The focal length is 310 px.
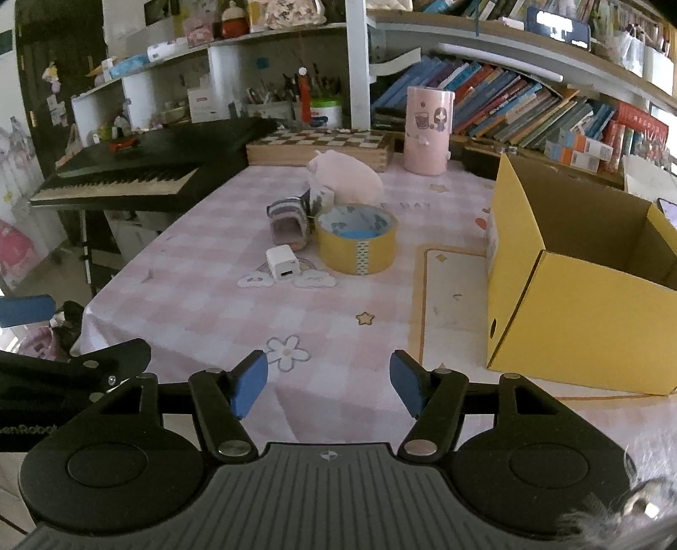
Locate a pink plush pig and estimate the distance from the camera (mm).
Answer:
[345, 173], 380 mm

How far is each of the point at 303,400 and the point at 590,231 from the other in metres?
0.396

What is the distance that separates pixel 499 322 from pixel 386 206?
0.273 metres

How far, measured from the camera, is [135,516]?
0.033 metres

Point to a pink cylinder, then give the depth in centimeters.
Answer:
[427,128], 48.9 centimeters

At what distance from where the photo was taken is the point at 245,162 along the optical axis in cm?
62.3

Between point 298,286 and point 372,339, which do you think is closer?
point 372,339

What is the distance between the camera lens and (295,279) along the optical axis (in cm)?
33.1

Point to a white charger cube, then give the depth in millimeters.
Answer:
(284, 262), 317 millimeters

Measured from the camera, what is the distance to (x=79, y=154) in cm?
88.8

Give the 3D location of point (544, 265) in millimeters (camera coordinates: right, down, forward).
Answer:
(130, -10, 156)

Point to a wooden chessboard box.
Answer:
(317, 146)

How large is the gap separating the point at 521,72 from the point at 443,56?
0.193m

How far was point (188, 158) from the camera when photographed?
629 mm

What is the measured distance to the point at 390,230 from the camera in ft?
1.040

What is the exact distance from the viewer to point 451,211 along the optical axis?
1.426ft

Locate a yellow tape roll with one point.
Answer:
[356, 237]

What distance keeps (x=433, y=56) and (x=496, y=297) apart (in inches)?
25.15

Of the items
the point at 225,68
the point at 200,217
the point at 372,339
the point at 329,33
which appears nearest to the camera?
the point at 372,339

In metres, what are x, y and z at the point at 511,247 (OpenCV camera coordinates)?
(0.152, -0.028, 0.227)

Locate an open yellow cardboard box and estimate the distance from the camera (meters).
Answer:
(580, 279), 0.149 meters

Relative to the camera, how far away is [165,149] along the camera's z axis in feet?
2.287

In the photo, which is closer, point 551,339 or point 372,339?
point 551,339
